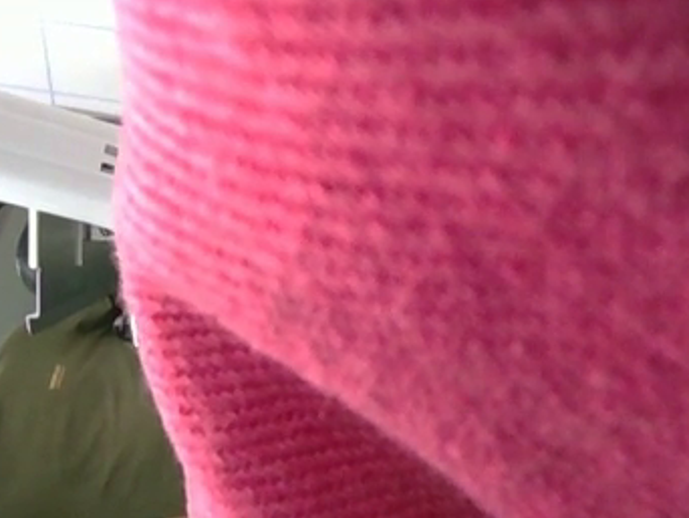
Operator: camera to pixel (256, 365) distance pls
Report lengths in m.
Robot: 0.07 metres
Operator: Say the depth of pixel (91, 470). Report lengths in m.
Robot: 1.53 metres
Operator: how far away is pixel (91, 470) from pixel (256, 365)
Report lengths in m.
Robot: 1.59 metres
Operator: Okay, how far behind pixel (51, 220) does pixel (59, 396) sit? Report lengths in m.
Robot: 0.57 metres
Operator: Checking: how far is pixel (474, 446) from pixel (357, 394)? Report lengths in m.
Robot: 0.01 metres
Operator: Tell me the distance from the viewpoint to pixel (474, 446). Report lengths in m.
Robot: 0.06 metres
Operator: What distance is pixel (357, 394) from the camera at? Report lengths in m.
Robot: 0.06 metres
Operator: If I'm looking through this camera, how far away is pixel (297, 381)? Report lengths in m.
Robot: 0.07 metres
